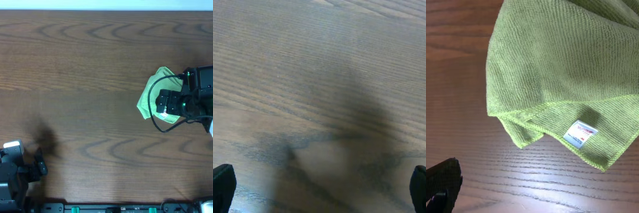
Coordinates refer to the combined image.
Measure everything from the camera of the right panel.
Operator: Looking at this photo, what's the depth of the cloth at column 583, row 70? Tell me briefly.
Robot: Roughly 14.6 centimeters from the viewpoint.
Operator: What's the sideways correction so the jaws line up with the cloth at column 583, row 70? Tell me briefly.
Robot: 2.4 centimeters to the right.
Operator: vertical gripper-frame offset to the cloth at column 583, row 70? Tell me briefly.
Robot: Looks like 3.5 centimeters up.
